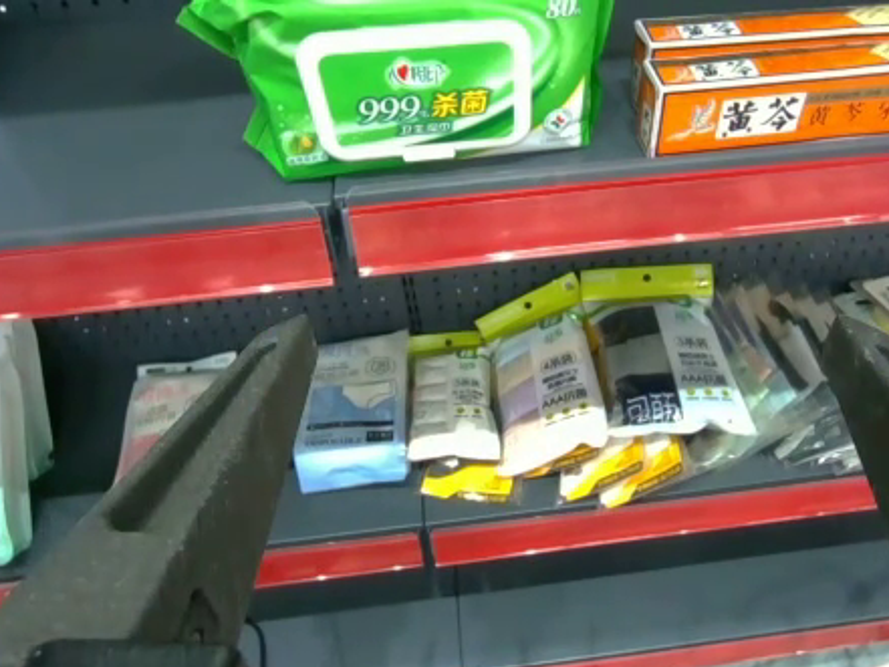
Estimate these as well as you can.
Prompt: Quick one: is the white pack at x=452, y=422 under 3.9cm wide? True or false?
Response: False

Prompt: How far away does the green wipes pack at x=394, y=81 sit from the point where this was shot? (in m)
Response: About 0.332m

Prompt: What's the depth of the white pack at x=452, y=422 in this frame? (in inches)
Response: About 27.9in

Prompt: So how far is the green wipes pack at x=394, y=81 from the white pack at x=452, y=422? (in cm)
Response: About 42.9cm

